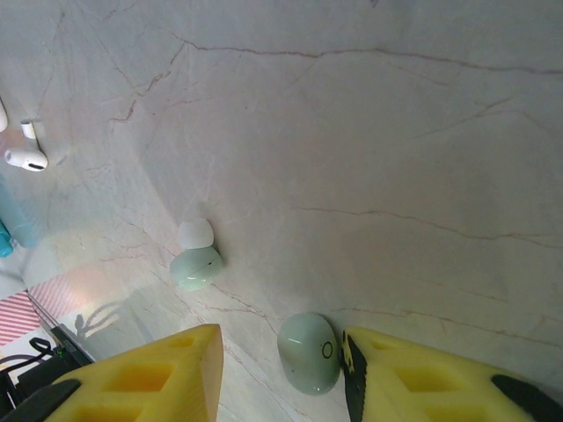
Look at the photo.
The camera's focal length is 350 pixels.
**Question:** So that the arms' paths don't cross, which object should the right-hand arm in the image handle, the white stemmed earbud at (25,155) or the mint green earbud at (309,353)?
**Answer:** The mint green earbud

**Question:** Swinging the camera to the left, is the white stemmed earbud at (25,155) lost from view earlier or later than the middle of the current shot?
**Answer:** Later

